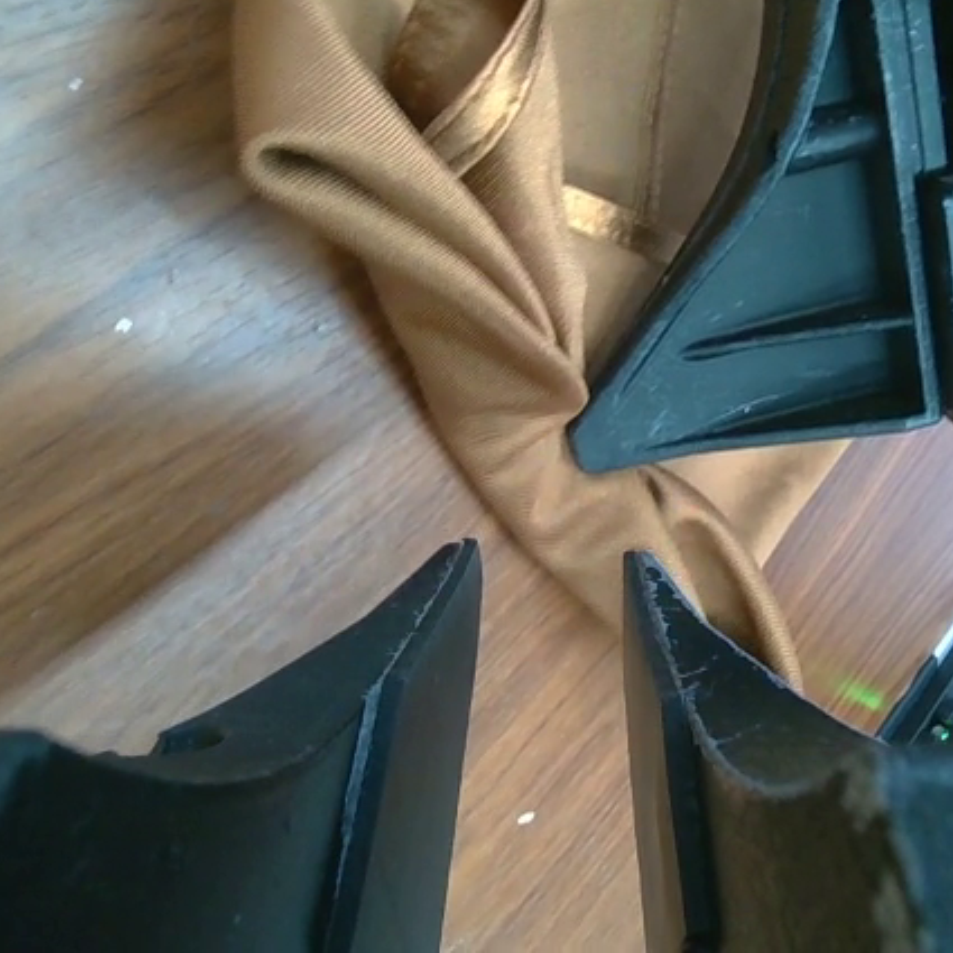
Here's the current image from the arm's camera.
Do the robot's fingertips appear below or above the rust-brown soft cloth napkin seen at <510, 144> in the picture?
below

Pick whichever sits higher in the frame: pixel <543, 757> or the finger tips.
the finger tips

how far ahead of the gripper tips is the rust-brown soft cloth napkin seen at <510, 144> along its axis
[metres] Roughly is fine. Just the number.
0.06

